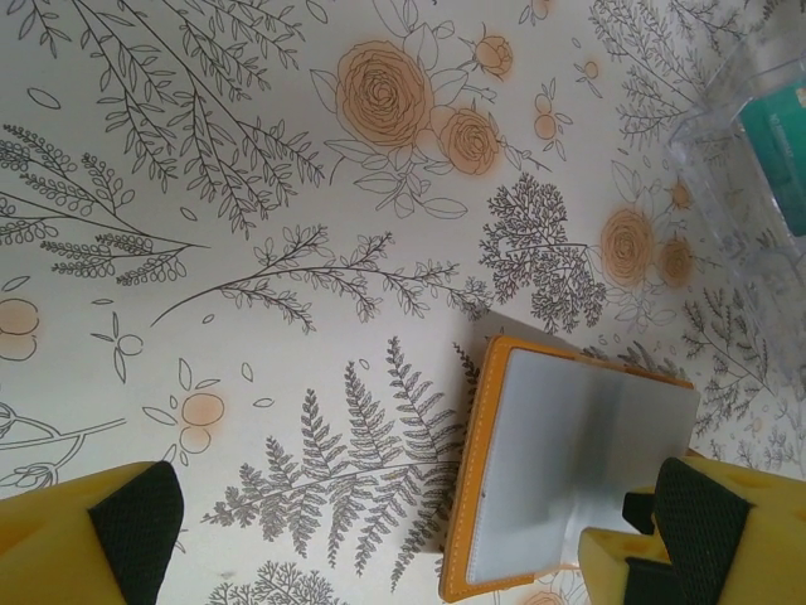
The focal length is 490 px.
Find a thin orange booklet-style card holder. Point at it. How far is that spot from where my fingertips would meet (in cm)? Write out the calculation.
Where the fingertips would meet: at (416, 483), depth ≈ 9.4 cm
Thin orange booklet-style card holder: at (572, 429), depth ≈ 22.3 cm
Ahead = object depth − fingertip depth = 22.3 − 9.4 = 12.9 cm
Right of the fingertips ≈ 7.3 cm
Down from the fingertips ≈ 2.3 cm
Straight-line distance = √(ahead² + right² + down²) = √(12.9² + 7.3² + 2.3²) = 15.0 cm
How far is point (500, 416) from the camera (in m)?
0.20
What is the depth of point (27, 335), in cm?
13.7
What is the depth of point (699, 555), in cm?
8.0
